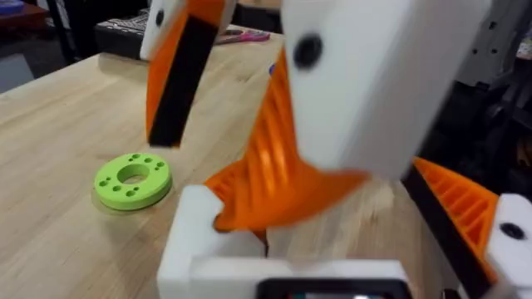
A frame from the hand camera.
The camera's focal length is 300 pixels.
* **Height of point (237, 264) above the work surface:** 7.8 inches
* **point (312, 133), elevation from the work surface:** 9.9 inches
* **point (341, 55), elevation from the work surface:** 10.5 inches
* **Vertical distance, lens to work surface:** 11.3 inches
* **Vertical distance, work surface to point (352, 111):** 10.1 inches
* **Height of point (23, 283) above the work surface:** 0.0 inches
